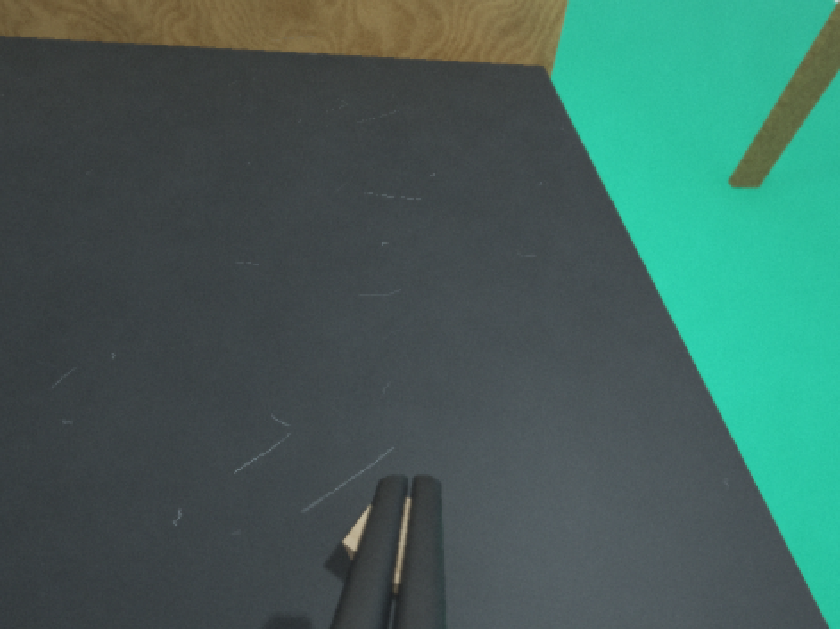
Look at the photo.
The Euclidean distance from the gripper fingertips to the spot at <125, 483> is 161 mm.
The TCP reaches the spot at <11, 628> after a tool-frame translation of 144 mm to the left, 88 mm down and 19 mm forward.
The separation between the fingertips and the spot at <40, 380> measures 224 mm.
